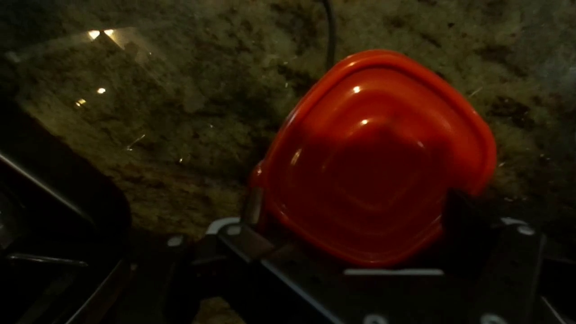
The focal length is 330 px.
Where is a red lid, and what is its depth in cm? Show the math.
Location: (384, 140)
Endpoints: (314, 244), (442, 79)
Size in the image = √((442 - 314)² + (244 - 79)²) = 209 px
True size ≈ 15.5 cm
Distance from the camera = focal length · true size / size in the image = 330 · 15.5 / 209 = 24.5 cm
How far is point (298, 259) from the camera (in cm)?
9.3
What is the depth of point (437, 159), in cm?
25.0
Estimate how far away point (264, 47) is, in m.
0.23
